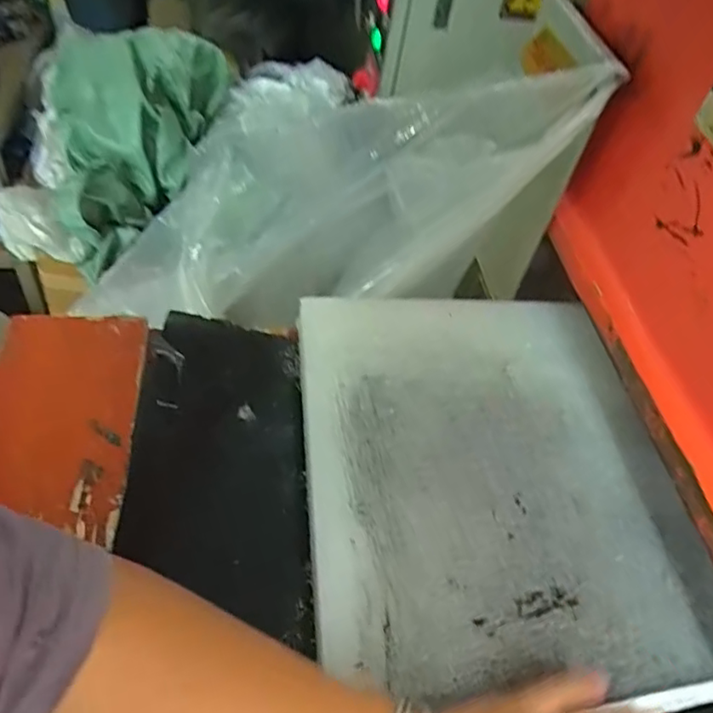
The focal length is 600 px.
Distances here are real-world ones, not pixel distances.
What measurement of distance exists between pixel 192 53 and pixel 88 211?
31.8cm

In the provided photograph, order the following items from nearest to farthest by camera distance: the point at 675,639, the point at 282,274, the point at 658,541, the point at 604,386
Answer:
the point at 675,639 → the point at 658,541 → the point at 604,386 → the point at 282,274

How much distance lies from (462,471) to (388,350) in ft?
0.394

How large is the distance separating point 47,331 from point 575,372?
1.476 feet

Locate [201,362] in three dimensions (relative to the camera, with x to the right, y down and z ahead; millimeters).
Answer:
(-130, 5, 503)

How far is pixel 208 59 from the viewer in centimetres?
100.9

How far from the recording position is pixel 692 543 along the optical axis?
44.2 cm

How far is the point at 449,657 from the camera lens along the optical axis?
0.373 m

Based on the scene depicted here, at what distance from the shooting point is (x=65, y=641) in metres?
0.252

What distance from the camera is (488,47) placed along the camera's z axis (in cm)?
92.2

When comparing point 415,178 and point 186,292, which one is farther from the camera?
point 186,292

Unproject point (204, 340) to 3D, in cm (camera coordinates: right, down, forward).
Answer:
(-12.9, -1.3, 51.1)

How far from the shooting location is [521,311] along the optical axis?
0.565 m

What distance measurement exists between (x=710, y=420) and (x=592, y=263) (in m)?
0.182

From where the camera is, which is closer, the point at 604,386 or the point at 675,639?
the point at 675,639

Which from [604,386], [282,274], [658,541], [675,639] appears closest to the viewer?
[675,639]

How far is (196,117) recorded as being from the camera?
1077mm

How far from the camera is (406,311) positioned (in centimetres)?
54.7

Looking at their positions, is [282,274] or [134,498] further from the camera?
[282,274]

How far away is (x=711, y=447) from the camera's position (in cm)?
40.6

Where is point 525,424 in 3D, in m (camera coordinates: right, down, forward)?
(0.138, 0.056, 0.490)

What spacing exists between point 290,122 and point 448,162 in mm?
269

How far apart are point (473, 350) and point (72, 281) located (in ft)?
3.026
